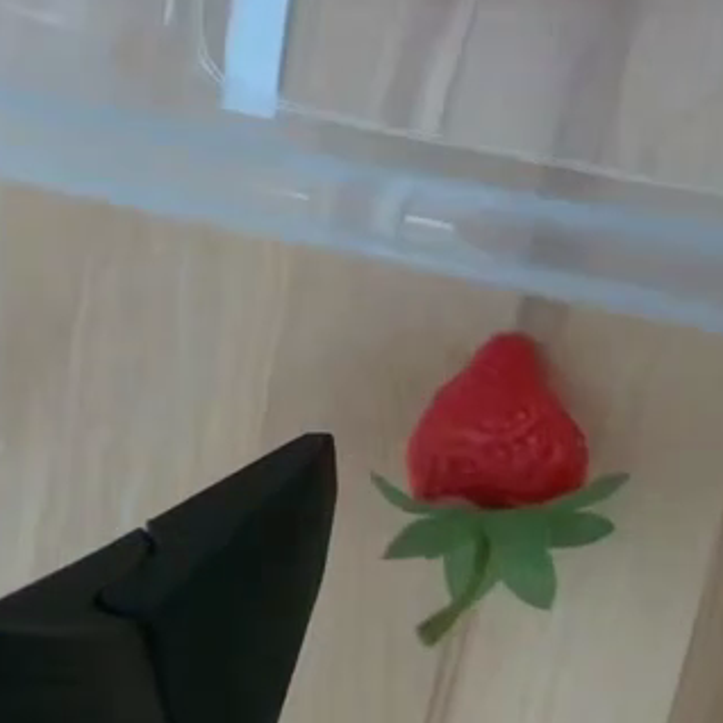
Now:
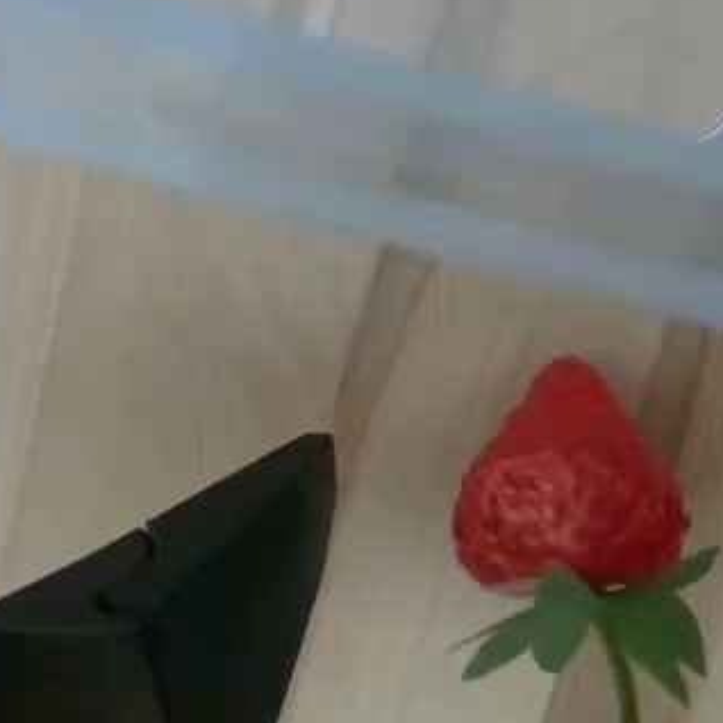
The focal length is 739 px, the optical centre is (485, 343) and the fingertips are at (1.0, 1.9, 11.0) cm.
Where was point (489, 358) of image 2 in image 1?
[618, 380]
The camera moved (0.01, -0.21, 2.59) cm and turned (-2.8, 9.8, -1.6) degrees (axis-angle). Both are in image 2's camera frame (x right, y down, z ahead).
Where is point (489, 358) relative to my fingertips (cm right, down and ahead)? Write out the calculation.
Same point in image 1: (618, 380)
Lens distortion: small
Corrected for the turn = (618, 380) rotated by (2.8, -9.8, 1.6) degrees = (490, 345)
Parallax in y = 345 - 358 = -13 px
Pixels from centre = 345 - 343 = 2 px
Depth = (focal length · move down - pixels from centre · move ahead) / parallax = (739 · (-0.21) - 2 · 2.59) / (-13) = (-155.19 - 5.18) / (-13) = -160.37 / (-13) = 12.3 cm
Right of the camera = (x - centre x) · depth / focal length = (489 - 485) · 12.3 / 739 = 0.1 cm
Down from the camera = (y - centre y) · depth / focal length = (358 - 343) · 12.3 / 739 = 0.2 cm
Offset = (right, down, depth) - fingertips = (0.1, 0.2, 12.3) - (1.0, 1.9, 11.0) = (-0.9, -1.7, 1.3) cm
If I closed now, would that point be between the fingertips? no
